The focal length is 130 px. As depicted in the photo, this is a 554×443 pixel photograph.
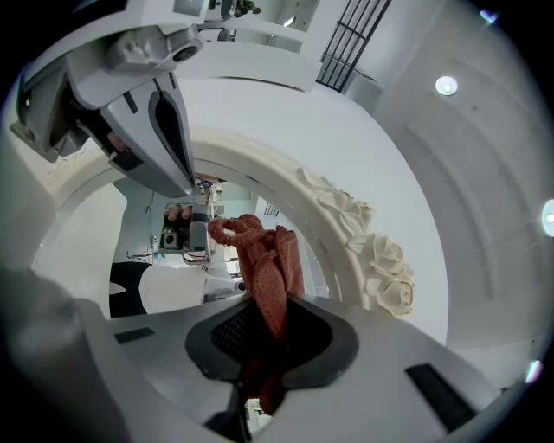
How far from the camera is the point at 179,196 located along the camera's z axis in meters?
0.10

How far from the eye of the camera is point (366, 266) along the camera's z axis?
11.9 centimetres

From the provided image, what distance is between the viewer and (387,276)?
0.11m

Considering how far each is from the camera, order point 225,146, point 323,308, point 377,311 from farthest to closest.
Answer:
point 225,146, point 377,311, point 323,308

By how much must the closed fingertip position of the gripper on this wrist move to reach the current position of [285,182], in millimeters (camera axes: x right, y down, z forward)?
(16, -105, 51)

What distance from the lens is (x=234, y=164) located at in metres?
0.17

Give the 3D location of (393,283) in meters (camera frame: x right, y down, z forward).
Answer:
(0.119, 0.062, 0.102)

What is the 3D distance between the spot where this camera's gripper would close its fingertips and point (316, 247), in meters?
0.09

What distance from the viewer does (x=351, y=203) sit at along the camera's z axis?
139 millimetres

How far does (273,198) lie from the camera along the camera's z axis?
0.18m

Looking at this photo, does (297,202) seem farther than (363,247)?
Yes

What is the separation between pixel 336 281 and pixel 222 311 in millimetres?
128

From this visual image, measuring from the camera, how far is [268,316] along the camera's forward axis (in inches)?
3.22

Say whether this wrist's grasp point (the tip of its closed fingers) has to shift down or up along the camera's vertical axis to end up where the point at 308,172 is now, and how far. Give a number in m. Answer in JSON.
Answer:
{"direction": "up", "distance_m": 0.117}

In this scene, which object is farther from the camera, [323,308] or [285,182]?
[285,182]

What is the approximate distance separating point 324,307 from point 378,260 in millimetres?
89

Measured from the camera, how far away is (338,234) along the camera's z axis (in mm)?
136

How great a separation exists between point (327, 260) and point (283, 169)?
127 millimetres

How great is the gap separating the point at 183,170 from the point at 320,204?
140 mm

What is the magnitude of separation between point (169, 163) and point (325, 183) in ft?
0.53

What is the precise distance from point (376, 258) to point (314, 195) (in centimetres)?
9.8

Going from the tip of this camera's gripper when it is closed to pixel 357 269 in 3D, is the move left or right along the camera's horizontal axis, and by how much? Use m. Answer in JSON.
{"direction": "right", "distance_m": 0.090}

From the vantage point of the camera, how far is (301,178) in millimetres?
154

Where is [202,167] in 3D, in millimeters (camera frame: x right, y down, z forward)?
(-120, -90, 184)

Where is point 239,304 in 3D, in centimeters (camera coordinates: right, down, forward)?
(-2.7, 5.6, 8.1)

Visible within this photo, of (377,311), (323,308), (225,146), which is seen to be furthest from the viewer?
(225,146)
